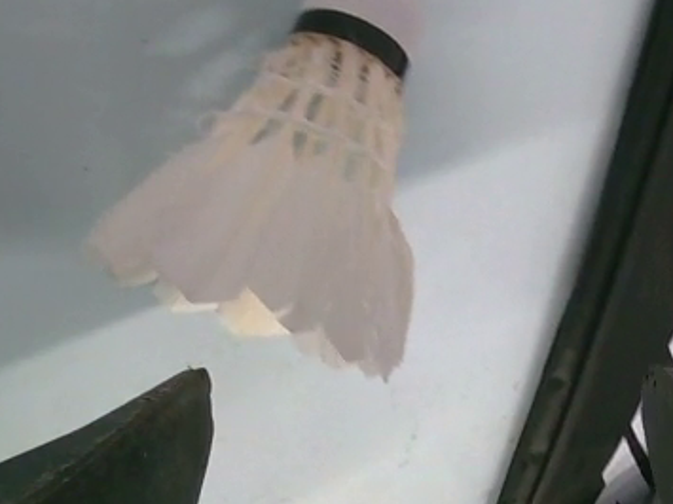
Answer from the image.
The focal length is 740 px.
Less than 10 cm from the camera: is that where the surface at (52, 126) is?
no

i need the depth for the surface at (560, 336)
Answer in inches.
8.8 in

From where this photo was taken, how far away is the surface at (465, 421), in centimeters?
22.3 cm

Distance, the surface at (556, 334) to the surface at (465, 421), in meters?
0.040 m

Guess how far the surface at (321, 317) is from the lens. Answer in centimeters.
12.6 cm

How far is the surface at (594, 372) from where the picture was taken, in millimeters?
227 mm

